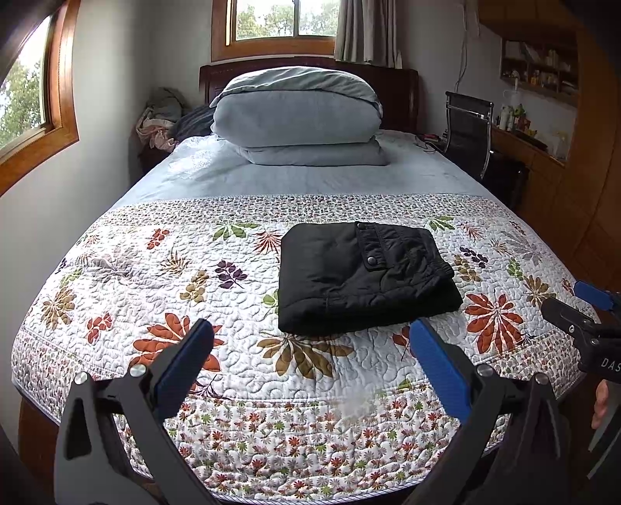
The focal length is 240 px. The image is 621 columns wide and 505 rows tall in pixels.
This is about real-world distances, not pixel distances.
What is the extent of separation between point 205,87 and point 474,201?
77.11 inches

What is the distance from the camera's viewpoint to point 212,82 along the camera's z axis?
139.5 centimetres

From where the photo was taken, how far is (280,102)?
2.619 ft

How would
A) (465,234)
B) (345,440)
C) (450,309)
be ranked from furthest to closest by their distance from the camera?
(465,234), (450,309), (345,440)

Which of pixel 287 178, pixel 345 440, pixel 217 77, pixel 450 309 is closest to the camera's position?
pixel 345 440

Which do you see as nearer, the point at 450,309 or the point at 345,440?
the point at 345,440

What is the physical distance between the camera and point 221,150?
3.226 ft

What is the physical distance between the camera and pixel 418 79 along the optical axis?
1501 millimetres

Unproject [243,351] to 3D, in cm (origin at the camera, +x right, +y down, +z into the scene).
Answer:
(-10.5, 14.8, 33.9)

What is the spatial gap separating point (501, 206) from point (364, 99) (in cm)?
75.6

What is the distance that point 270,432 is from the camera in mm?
245

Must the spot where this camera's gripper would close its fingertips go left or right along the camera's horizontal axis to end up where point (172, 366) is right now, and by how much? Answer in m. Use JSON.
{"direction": "left", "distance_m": 0.055}

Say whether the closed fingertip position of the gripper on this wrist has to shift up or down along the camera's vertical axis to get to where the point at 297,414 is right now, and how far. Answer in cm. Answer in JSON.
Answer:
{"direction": "down", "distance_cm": 17.6}

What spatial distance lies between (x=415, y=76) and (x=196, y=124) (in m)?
1.767

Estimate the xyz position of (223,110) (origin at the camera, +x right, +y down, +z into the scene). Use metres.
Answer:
(-0.342, -0.561, 0.755)

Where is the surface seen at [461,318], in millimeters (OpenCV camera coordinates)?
(287, 120, 383)

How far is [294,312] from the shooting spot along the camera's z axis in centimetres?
33.4

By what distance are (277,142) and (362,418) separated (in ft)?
3.115

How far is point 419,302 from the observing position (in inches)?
14.39

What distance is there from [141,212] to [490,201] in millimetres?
1354

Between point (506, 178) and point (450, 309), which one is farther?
point (506, 178)

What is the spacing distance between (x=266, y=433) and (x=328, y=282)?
0.803 ft

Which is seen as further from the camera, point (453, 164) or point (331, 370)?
point (453, 164)

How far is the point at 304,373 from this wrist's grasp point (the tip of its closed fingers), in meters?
0.231

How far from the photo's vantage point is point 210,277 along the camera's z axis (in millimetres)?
464

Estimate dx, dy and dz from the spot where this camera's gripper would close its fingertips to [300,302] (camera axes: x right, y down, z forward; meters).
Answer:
(-0.015, 0.031, 0.205)

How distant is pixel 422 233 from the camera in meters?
0.466
